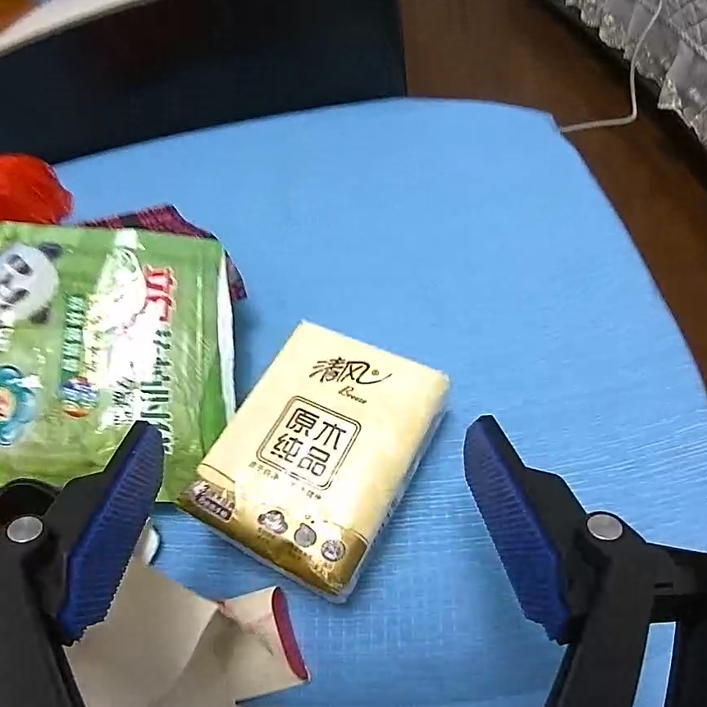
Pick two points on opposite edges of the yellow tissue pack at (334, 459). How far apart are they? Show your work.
True span ≈ 5.3 cm
Edge pixels: (239, 409), (402, 495)
Span in the image = √((402 - 239)² + (495 - 409)²) = 184 px
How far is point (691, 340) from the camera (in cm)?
48.7
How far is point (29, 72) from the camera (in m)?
0.272
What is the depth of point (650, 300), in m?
0.172
